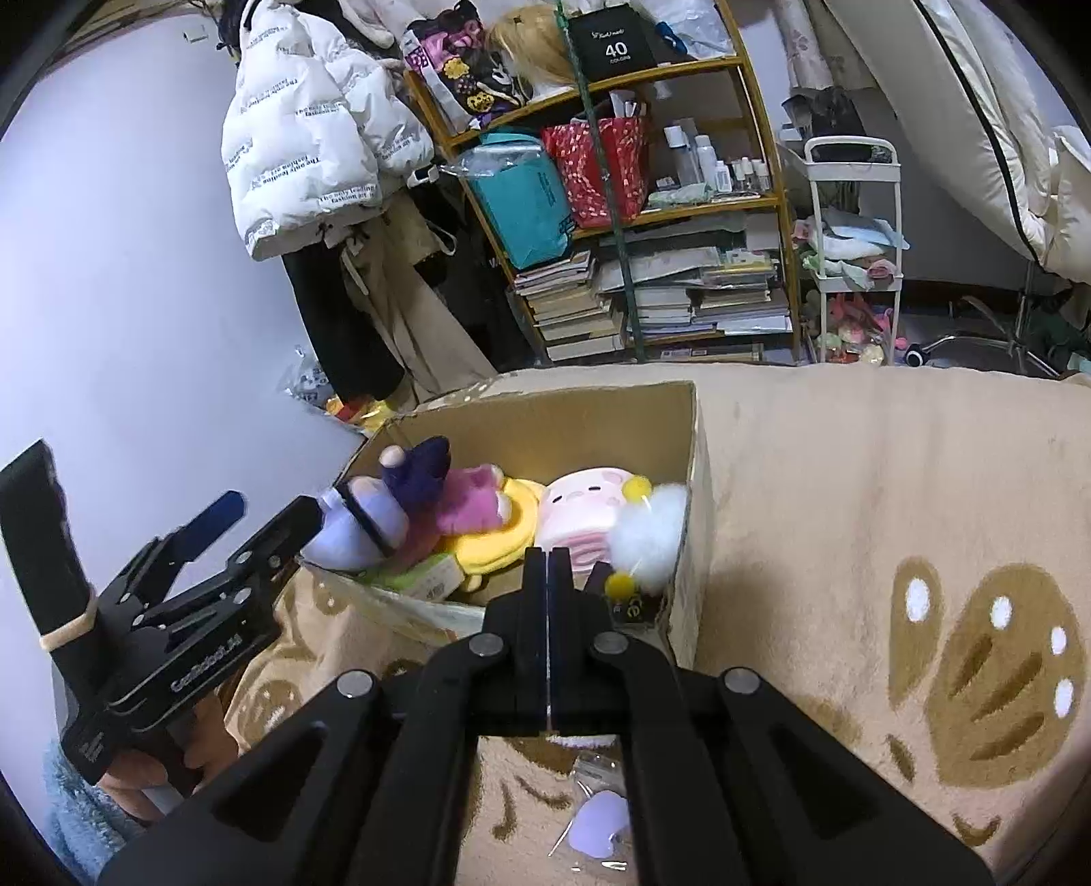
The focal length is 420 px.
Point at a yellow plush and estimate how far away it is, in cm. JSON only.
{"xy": [479, 552], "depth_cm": 28.3}
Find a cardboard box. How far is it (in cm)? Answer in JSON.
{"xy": [646, 429], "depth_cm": 25.2}
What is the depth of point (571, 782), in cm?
19.3
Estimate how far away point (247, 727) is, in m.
0.29
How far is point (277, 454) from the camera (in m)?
1.04
